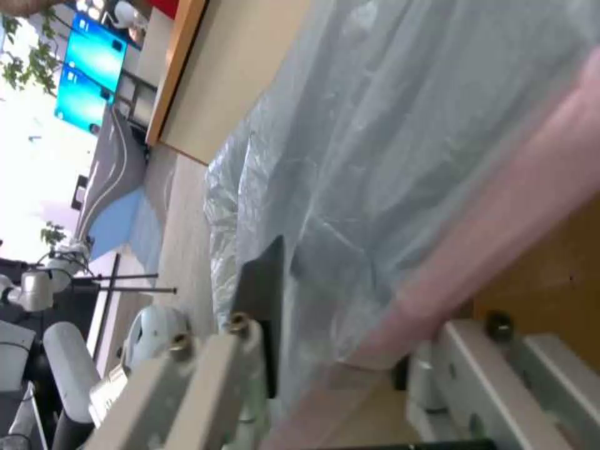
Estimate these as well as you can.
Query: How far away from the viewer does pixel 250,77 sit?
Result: 41.3 cm
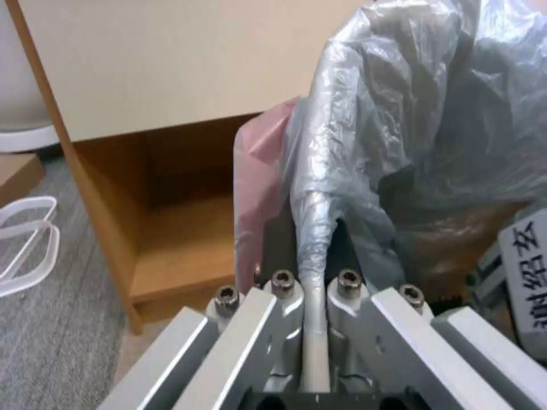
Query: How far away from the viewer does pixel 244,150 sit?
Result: 14.3 cm
